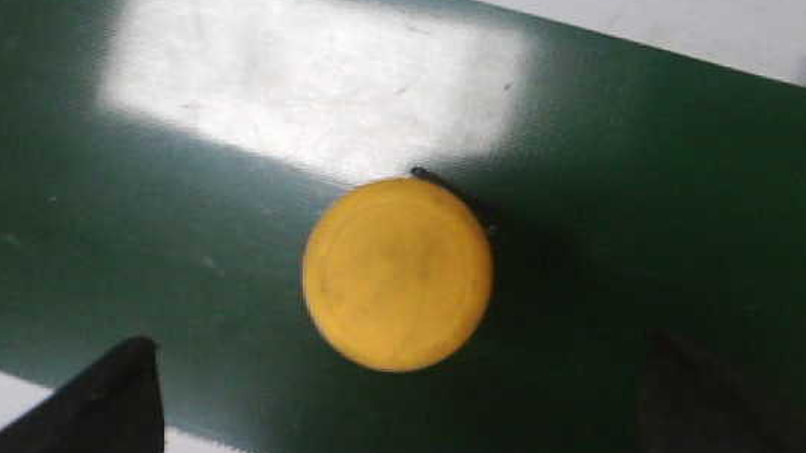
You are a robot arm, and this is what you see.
left/right shift for the yellow button:
Left: 0.4 centimetres.
the yellow button along-axis distance ahead of gripper:
3.4 centimetres.
required vertical end effector shift to the yellow button, wrist frame:
Up: 0.4 centimetres.
